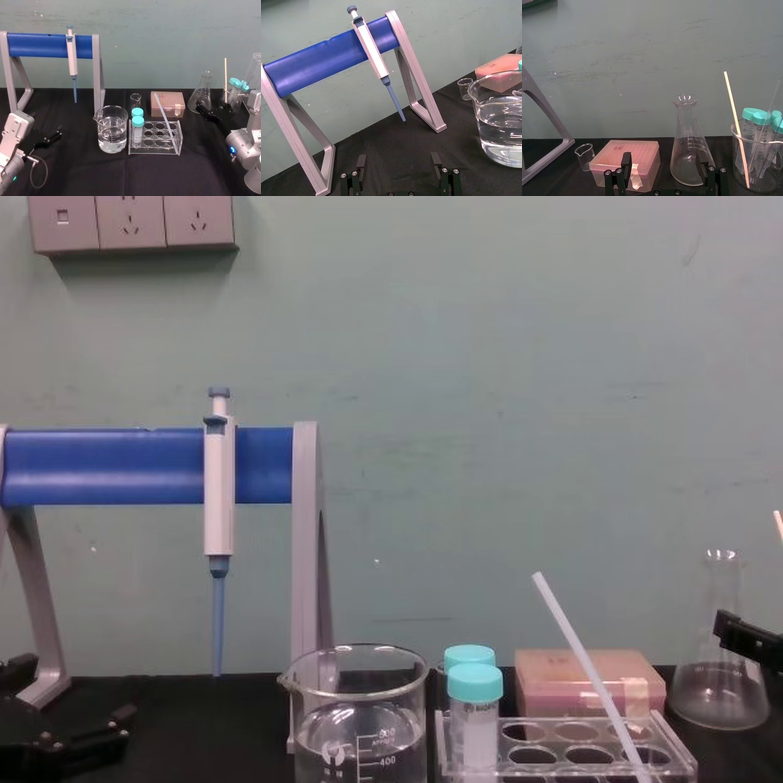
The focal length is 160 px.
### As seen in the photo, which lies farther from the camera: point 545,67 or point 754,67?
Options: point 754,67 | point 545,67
point 545,67

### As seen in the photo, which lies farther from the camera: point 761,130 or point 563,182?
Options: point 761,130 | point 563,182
point 563,182

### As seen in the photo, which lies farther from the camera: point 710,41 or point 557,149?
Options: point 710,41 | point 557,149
point 710,41

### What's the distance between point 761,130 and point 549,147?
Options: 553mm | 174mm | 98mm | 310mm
553mm

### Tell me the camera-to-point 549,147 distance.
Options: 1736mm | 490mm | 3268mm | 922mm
490mm

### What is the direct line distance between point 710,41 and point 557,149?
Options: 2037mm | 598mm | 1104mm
598mm

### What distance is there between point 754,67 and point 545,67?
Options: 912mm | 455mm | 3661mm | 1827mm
912mm

